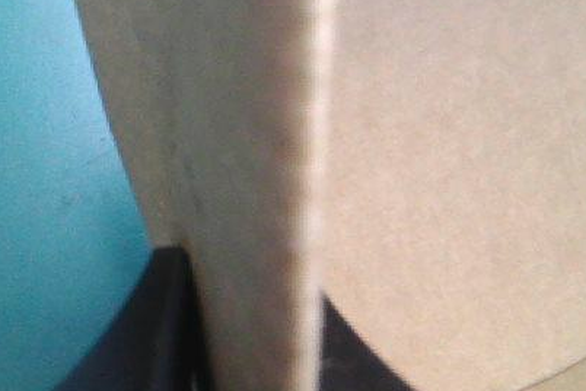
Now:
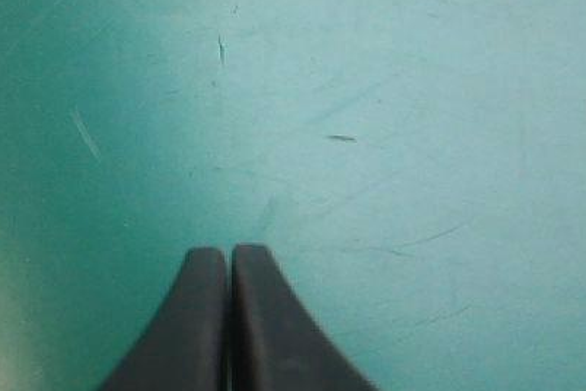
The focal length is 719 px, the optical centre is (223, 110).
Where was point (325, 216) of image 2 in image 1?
out of view
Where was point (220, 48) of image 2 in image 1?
out of view
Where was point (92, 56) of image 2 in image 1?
out of view
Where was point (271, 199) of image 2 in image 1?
out of view
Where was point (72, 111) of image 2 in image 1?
out of view
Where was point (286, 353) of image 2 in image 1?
on the gripper
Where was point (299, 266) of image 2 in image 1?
out of view
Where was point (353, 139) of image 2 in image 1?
out of view
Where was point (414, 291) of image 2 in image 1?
out of view
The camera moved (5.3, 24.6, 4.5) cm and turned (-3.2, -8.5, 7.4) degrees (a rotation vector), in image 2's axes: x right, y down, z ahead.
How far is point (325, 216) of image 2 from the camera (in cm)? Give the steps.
Match in image 1: out of view, so can't triangulate
Depth by eye ≈ 23.9 cm
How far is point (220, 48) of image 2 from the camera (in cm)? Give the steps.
Match in image 1: out of view, so can't triangulate
Depth by eye ≈ 25.1 cm
